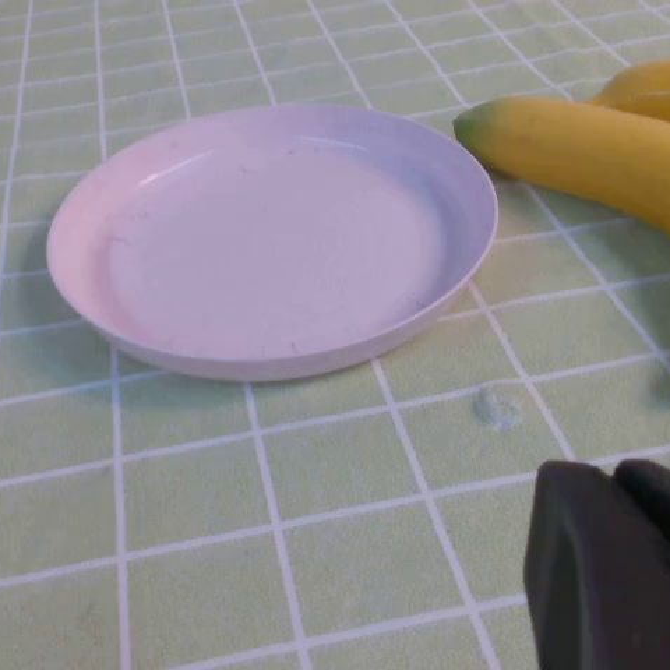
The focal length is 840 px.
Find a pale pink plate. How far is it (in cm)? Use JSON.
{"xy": [263, 243], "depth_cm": 37.4}
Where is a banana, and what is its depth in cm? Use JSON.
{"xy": [658, 170], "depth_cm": 33.3}
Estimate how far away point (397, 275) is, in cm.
34.7
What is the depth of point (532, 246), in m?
0.354
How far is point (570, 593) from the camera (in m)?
0.083
